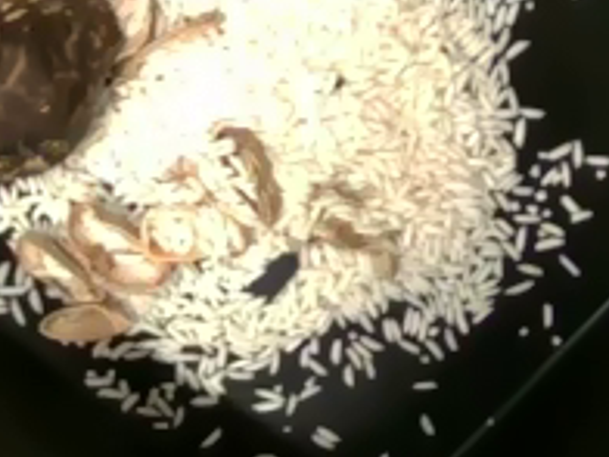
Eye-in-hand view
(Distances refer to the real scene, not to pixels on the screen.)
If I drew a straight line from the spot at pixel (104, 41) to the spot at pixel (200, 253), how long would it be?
Roughly 0.054 m in a straight line.
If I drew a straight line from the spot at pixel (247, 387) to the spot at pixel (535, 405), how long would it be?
Roughly 0.073 m in a straight line.
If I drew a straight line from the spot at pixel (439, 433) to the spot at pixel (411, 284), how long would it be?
Roughly 0.044 m in a straight line.
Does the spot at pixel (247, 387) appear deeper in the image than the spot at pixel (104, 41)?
yes
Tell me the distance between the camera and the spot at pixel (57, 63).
About 0.190 m.
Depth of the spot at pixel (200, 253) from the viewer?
The spot at pixel (200, 253) sits about 0.230 m away.
